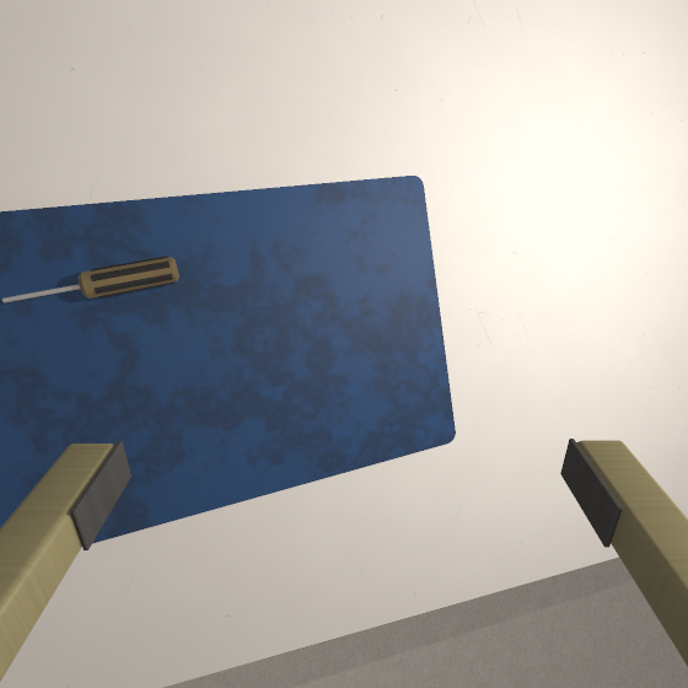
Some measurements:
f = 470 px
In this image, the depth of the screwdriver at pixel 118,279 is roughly 369mm.
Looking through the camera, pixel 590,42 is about 518mm away.
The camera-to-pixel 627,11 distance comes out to 531mm.
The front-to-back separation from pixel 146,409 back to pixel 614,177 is 140mm.
